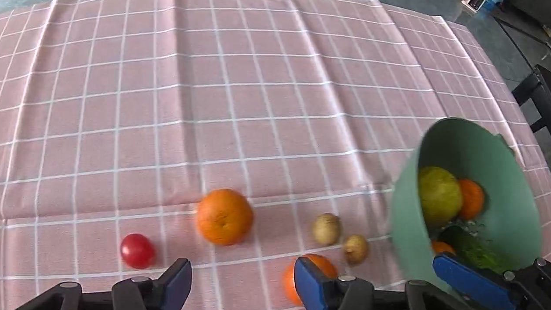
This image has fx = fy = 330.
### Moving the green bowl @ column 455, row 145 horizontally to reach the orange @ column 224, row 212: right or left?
left

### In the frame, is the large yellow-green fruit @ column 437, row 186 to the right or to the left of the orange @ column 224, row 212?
right

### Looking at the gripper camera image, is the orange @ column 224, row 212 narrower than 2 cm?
nope

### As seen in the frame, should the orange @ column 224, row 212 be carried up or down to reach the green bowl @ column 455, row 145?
up

